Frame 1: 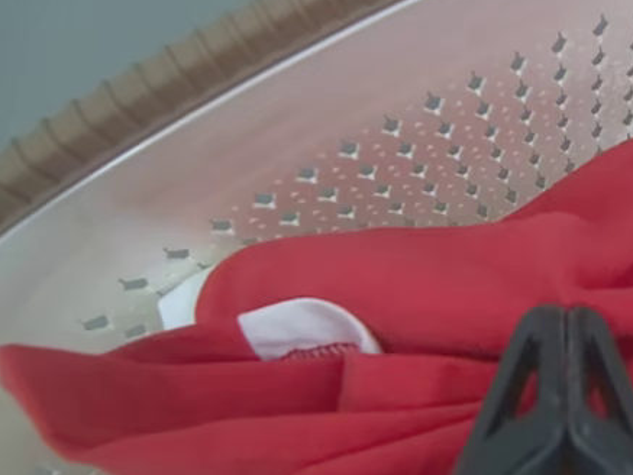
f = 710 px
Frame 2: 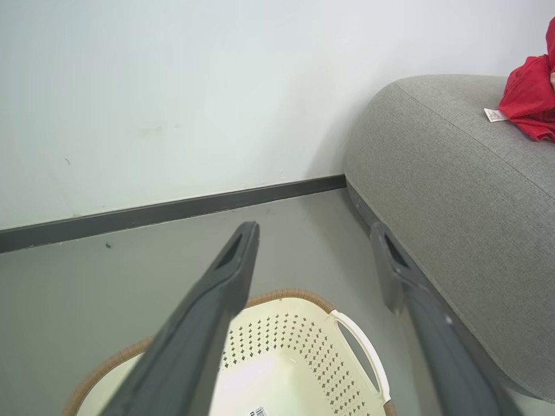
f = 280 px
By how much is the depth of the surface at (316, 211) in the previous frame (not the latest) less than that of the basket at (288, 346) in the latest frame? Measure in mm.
197 mm
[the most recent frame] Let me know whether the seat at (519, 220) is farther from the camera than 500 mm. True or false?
False
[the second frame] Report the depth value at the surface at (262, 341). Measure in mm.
425 mm
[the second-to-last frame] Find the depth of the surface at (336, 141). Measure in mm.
212 mm
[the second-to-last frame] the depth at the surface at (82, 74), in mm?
335 mm
